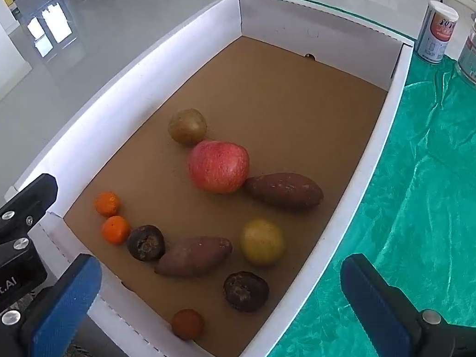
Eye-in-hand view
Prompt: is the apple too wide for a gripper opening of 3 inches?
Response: no

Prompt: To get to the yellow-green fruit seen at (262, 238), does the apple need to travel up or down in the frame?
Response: down

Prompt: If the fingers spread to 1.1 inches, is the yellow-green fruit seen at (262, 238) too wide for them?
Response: yes

